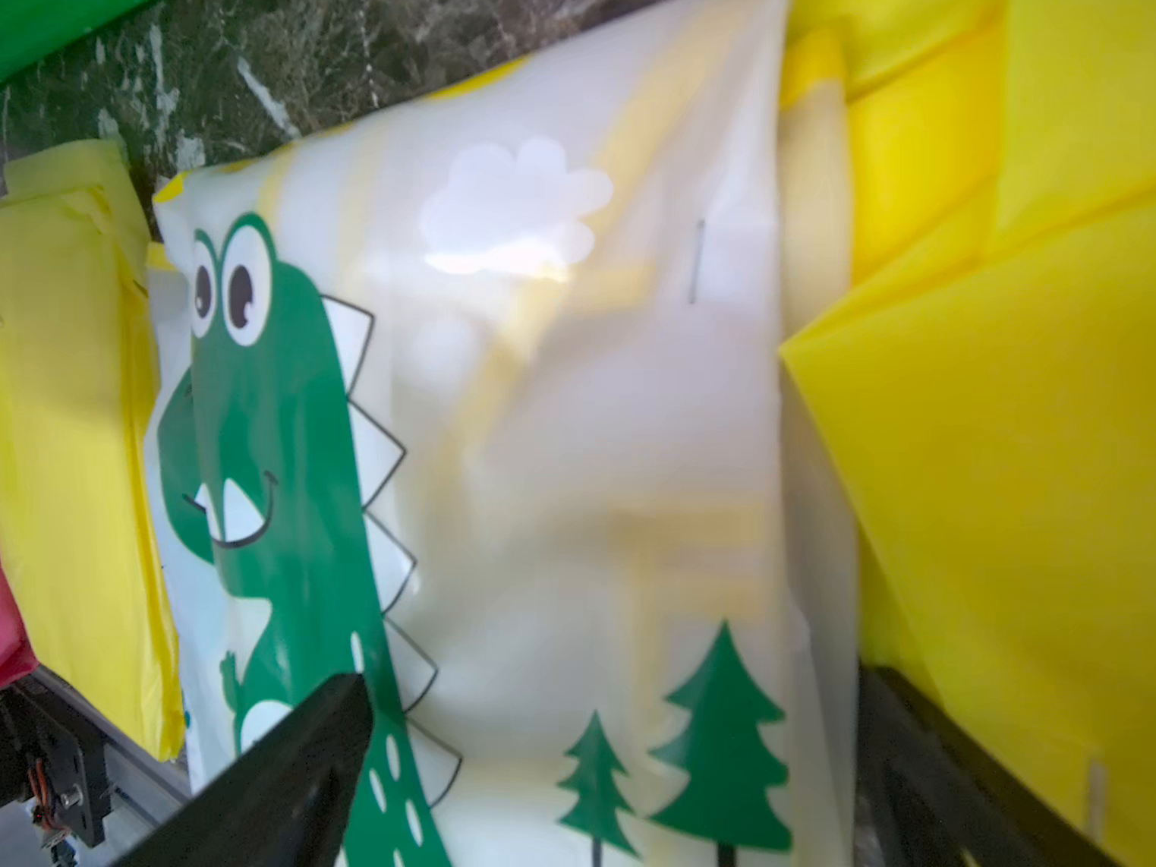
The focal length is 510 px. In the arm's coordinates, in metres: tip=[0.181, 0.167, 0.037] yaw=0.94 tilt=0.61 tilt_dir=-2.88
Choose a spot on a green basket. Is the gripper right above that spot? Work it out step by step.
Green basket: at (27, 17)
Spot straight below the gripper: (604, 703)
Gap right in the image ≈ -0.253 m
Gap up in the image ≈ 0.182 m
Image right, in the arm's axes = (cos(yaw), sin(yaw)) = (cos(0.94), sin(0.94)) = (0.590, 0.808)
Image up, in the arm's axes = (-sin(yaw), cos(yaw)) = (-0.808, 0.590)
Move = gap right × image right + gap up × image up = -0.253 × (0.590, 0.808) + 0.182 × (-0.808, 0.590) = (-0.296, -0.097) m
New position = tip + move = (0.181, 0.167) + (-0.296, -0.097) = (-0.115, 0.070) m
Length of the move = √((-0.296)² + (-0.097)²) = 0.311 m
Lined up (within 0.02 m)? 0.311 ≥ 0.02, so no
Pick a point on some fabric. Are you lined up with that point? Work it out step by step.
Fabric: at (53, 248)
Spot straight below the gripper: (604, 703)
Gap right in the image ≈ -0.268 m
Gap up in the image ≈ 0.103 m
Image right, in the arm's axes = (cos(yaw), sin(yaw)) = (cos(0.94), sin(0.94)) = (0.590, 0.808)
Image up, in the arm's axes = (-sin(yaw), cos(yaw)) = (-0.808, 0.590)
Move = gap right × image right + gap up × image up = -0.268 × (0.590, 0.808) + 0.103 × (-0.808, 0.590) = (-0.241, -0.156) m
New position = tip + move = (0.181, 0.167) + (-0.241, -0.156) = (-0.060, 0.011) m
Length of the move = √((-0.241)² + (-0.156)²) = 0.287 m
Lined up (within 0.02 m)? 0.287 ≥ 0.02, so no
